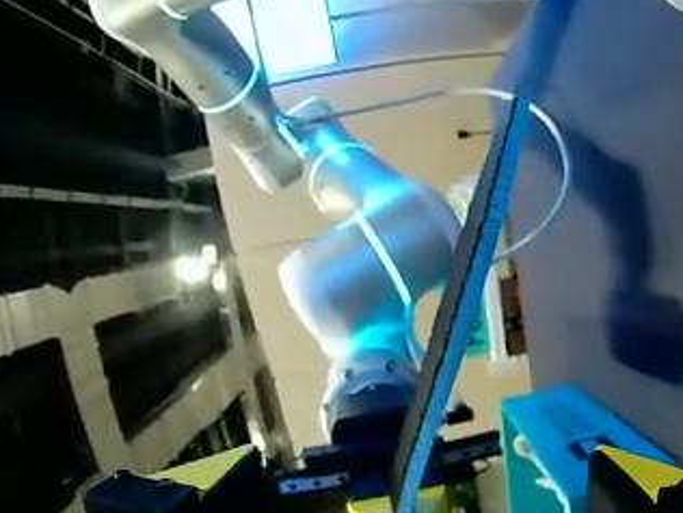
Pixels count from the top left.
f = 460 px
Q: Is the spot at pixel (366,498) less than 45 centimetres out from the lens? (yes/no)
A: yes
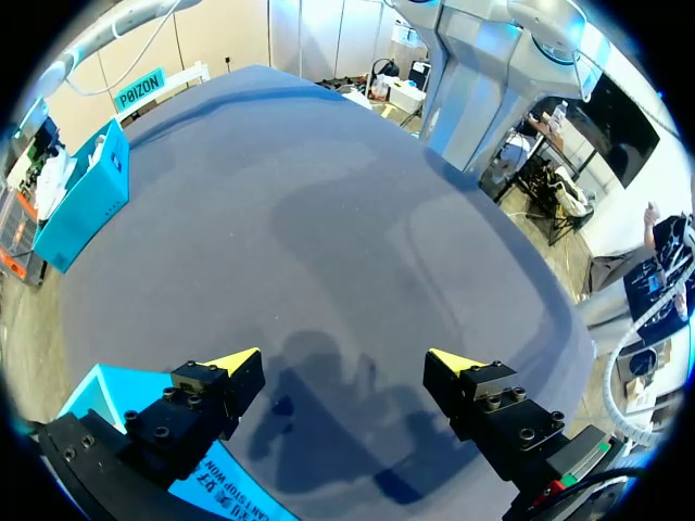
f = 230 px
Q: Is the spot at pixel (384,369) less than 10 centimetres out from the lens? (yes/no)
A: no
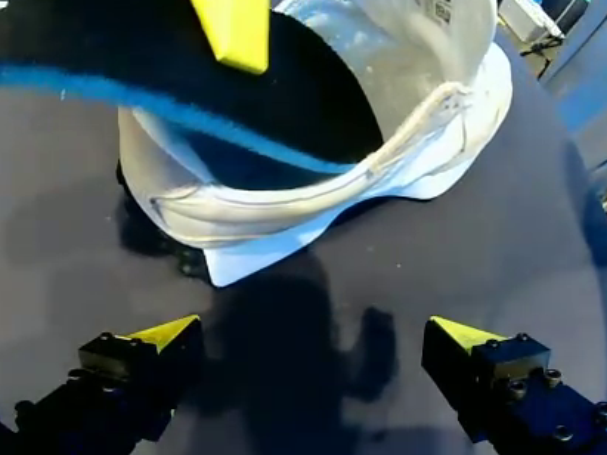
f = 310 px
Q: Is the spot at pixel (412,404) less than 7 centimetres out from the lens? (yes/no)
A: no
